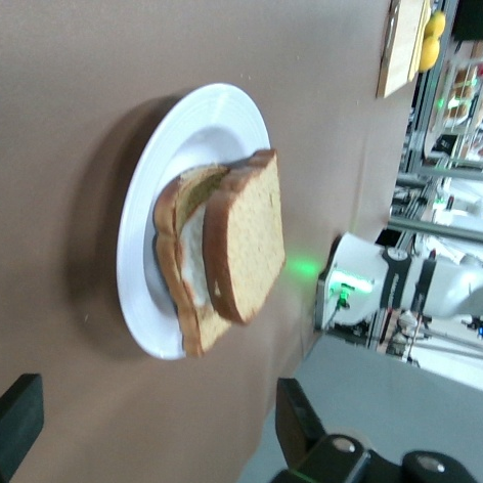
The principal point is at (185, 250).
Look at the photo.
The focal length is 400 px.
Give the slice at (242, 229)'s location relative to the fingertip point as (x, y, z) in millimeters; axes follow the camera with x right, y down, z forward.
(50, -77, 117)
